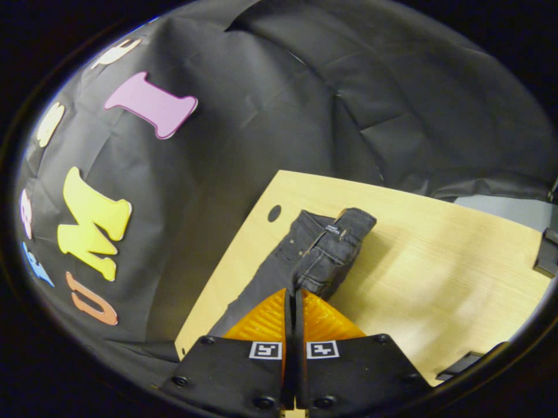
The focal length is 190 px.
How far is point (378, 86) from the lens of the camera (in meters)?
0.45

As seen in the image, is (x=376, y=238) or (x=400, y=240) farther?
(x=376, y=238)

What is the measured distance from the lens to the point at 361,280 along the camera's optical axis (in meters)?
0.23

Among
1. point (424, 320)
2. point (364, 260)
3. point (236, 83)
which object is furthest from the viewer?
point (236, 83)

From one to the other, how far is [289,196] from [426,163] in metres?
0.68

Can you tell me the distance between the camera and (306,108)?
1.797 feet

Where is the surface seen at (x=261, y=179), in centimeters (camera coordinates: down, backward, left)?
(-11.7, -63.1, 6.0)

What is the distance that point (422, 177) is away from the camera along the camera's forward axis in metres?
0.69

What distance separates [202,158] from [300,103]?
0.38 meters

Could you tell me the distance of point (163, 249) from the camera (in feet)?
1.66

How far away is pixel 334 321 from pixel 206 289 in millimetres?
674

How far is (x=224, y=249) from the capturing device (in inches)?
25.08

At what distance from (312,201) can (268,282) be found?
222 millimetres

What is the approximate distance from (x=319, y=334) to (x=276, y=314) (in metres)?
0.03

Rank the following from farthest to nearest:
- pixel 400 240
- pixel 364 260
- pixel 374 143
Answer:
pixel 374 143 > pixel 364 260 > pixel 400 240

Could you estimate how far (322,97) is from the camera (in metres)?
0.54

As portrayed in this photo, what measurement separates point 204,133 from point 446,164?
0.98 metres

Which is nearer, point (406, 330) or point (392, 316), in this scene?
point (406, 330)

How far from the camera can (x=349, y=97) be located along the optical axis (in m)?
0.55

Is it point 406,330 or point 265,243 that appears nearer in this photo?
point 406,330

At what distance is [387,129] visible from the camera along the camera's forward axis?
0.60m

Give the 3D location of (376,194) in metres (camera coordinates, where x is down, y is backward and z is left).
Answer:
(-0.030, -0.288, -0.167)

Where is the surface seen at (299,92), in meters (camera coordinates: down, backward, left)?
(-0.456, -0.516, -0.062)
